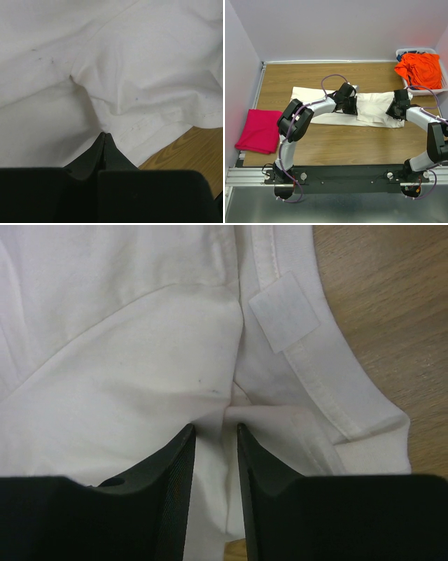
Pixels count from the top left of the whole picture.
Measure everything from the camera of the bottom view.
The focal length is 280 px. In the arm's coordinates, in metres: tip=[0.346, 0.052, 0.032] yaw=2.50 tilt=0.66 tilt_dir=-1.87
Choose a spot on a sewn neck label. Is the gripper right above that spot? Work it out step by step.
Sewn neck label: pixel (284, 311)
Going straight down, the gripper lands at: (217, 427)
Gap right in the image ~ 0.033 m
Gap up in the image ~ 0.062 m
Image right, in the arm's axes = (cos(yaw), sin(yaw)) = (cos(2.50), sin(2.50)) = (-0.801, 0.598)
Image up, in the arm's axes = (-sin(yaw), cos(yaw)) = (-0.598, -0.801)
Move = gap right * image right + gap up * image up = 0.033 * (-0.801, 0.598) + 0.062 * (-0.598, -0.801) = (-0.064, -0.030) m
New position = tip + move = (0.346, 0.052) + (-0.064, -0.030) = (0.282, 0.022) m
Length of the move = sqrt((-0.064)**2 + (-0.030)**2) = 0.071 m
Lined up (within 0.02 m)? 0.071 >= 0.02, so no
